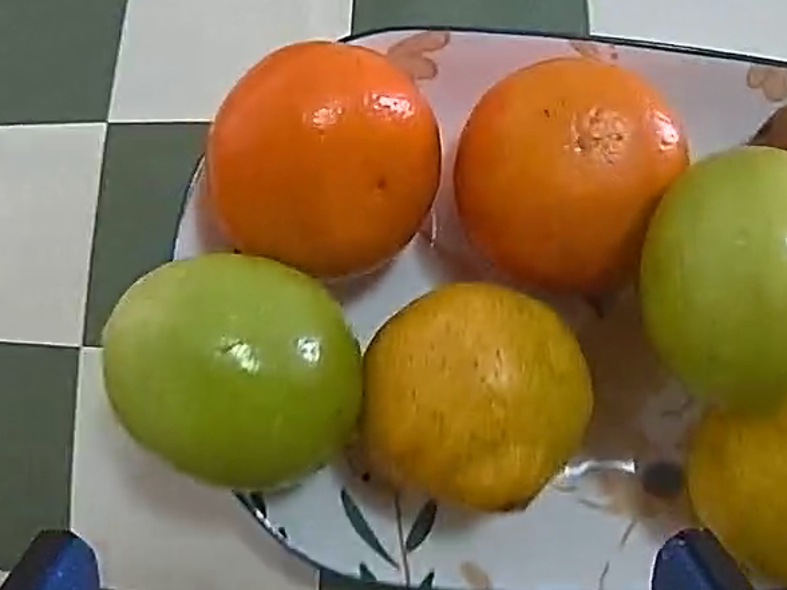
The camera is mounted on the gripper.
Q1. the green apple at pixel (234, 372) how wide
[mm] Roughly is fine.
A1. 60 millimetres

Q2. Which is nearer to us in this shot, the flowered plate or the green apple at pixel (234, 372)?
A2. the green apple

